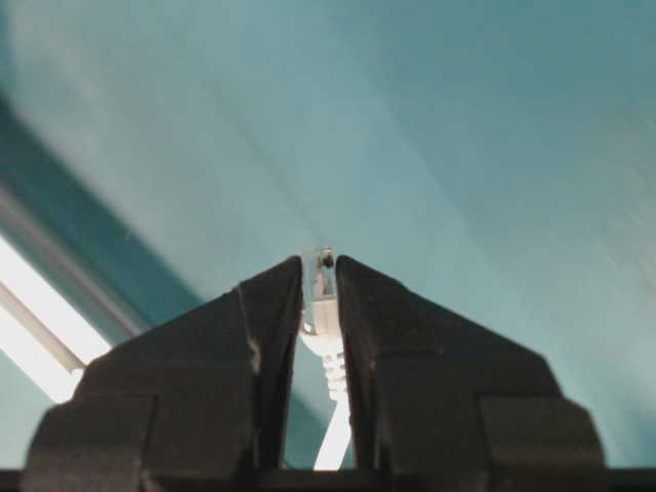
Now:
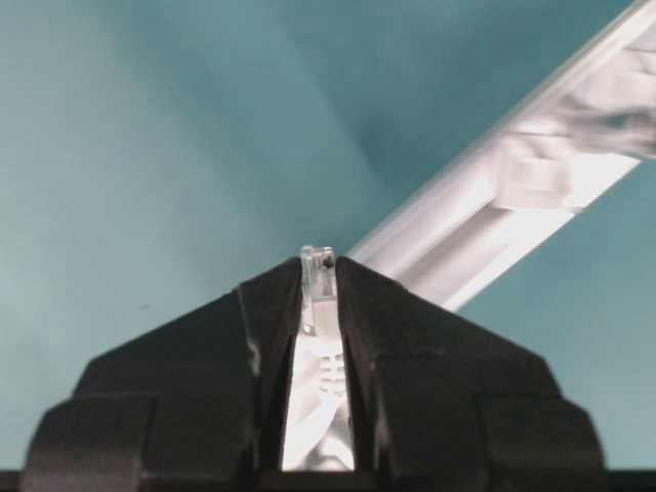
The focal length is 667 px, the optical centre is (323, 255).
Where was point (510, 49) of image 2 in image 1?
out of view
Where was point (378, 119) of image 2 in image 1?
out of view
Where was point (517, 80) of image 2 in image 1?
out of view
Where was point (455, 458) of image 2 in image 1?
on the gripper
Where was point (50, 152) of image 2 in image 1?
out of view
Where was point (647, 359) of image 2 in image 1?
[196, 35]
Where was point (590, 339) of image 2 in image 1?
[142, 15]
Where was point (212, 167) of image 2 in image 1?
out of view
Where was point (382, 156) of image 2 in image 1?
out of view
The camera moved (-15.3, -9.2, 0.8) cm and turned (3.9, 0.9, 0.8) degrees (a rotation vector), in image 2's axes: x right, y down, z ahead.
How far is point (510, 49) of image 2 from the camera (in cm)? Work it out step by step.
In image 1: out of view, so can't triangulate
Estimated depth ~ 20.5 cm
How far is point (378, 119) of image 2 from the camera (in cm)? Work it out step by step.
In image 1: out of view, so can't triangulate
Estimated depth ~ 21.2 cm
